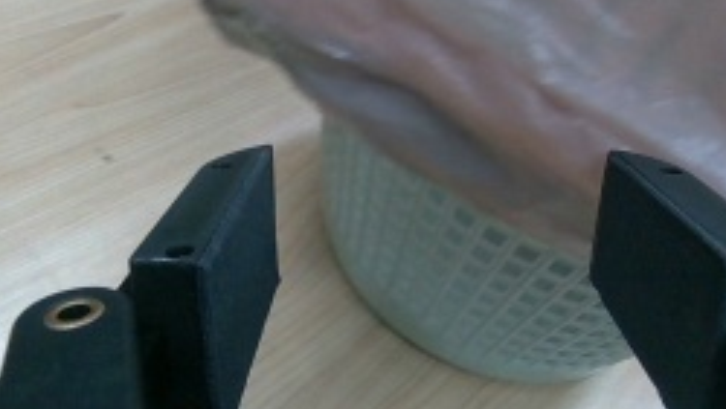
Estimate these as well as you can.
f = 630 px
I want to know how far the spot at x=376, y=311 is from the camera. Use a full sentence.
The spot at x=376, y=311 is at a depth of 28.4 cm.
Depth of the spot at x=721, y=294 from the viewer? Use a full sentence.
The spot at x=721, y=294 appears at a camera distance of 7.4 cm.
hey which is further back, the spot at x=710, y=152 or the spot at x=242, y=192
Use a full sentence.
Comparing the spot at x=242, y=192 and the spot at x=710, y=152, the more distant object is the spot at x=710, y=152.
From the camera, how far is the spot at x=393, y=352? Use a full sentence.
The spot at x=393, y=352 sits 27.6 cm from the camera.
